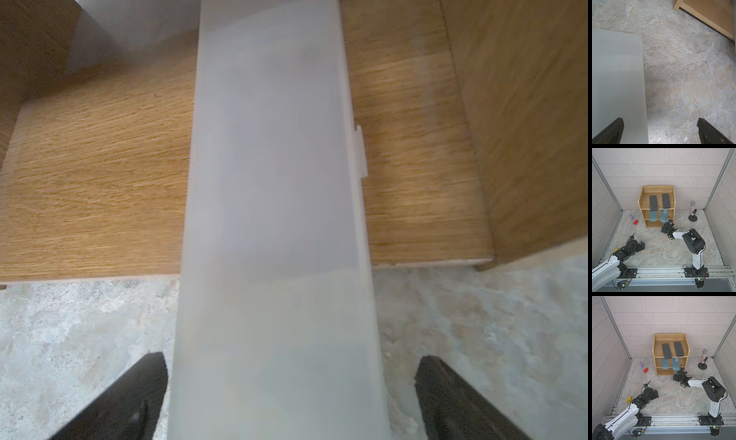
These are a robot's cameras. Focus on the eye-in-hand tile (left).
TCP to the frosted pale grey case at (274, 165), side/vertical/depth components?
A. left 0.3 in; up 2.1 in; forward 1.7 in B. left 0.3 in; down 2.1 in; forward 1.7 in
A
